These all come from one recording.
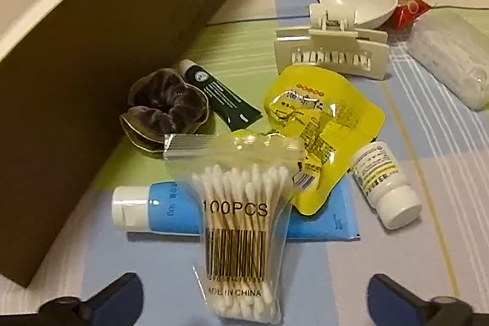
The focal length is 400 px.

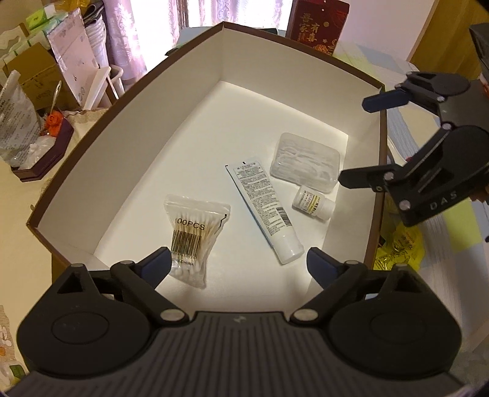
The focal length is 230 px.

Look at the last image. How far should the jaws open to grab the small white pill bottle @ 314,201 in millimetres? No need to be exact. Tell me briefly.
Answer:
About 29 millimeters, judging by the image.
